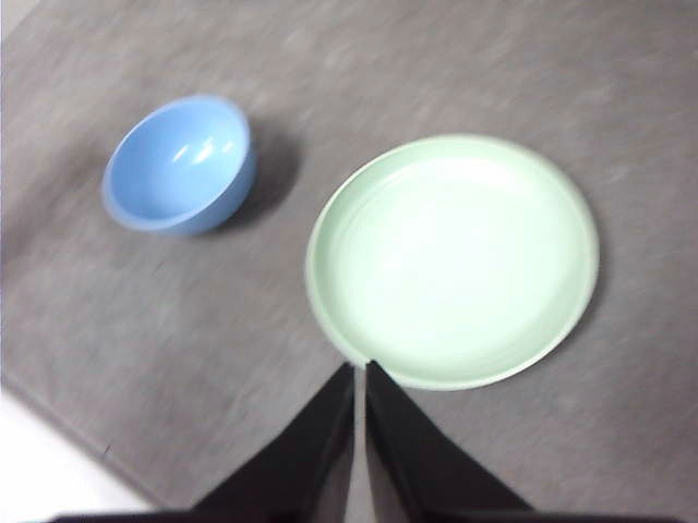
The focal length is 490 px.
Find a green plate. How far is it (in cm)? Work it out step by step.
Position in the image: (453, 259)
Edge pixels: (321, 327), (582, 197)
Apparent span = √((582 − 321)² + (327 − 197)²) = 292 px
Physical span ≈ 20.4 cm
Distance from the camera = focal length × physical span ÷ apparent span = 490 × 20.4 ÷ 292 = 34.2 cm
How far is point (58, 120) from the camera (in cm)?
58.0
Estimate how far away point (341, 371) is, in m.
0.12
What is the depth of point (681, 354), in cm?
30.6
